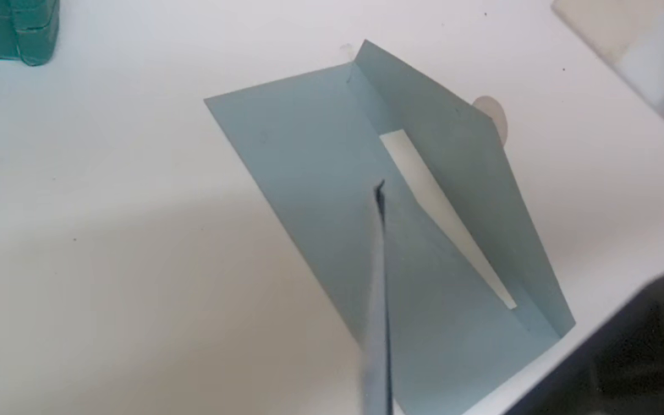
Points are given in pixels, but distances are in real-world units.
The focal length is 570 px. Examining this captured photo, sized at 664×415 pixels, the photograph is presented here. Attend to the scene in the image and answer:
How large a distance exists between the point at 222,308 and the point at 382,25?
9.89 inches

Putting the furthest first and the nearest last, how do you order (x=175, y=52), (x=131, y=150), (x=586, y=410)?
(x=175, y=52), (x=131, y=150), (x=586, y=410)

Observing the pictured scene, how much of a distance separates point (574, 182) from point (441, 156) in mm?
120

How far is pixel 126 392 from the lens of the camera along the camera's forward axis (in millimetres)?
237

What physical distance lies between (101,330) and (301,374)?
0.088 m

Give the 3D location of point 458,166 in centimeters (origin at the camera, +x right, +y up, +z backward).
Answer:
(7.5, 2.0, -33.4)

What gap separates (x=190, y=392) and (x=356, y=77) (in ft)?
0.743

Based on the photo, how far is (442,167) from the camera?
34.7cm

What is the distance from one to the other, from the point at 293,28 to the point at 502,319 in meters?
0.229

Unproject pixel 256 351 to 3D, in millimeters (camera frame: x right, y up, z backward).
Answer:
(-34, -64, -261)

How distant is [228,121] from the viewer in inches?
13.34

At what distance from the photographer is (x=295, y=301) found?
0.923ft

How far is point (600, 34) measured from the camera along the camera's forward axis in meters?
0.132

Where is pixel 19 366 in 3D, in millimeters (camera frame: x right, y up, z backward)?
(-124, -62, -234)

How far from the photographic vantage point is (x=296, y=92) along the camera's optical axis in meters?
0.369

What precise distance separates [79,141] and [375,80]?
18.0 centimetres

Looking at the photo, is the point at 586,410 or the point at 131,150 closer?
the point at 586,410

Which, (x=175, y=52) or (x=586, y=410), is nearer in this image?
(x=586, y=410)

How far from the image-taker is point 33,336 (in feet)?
0.793

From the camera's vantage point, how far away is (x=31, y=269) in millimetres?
259

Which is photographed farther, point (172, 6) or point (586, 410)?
point (172, 6)

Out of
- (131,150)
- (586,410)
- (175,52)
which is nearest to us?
(586,410)

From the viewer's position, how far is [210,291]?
0.273 m
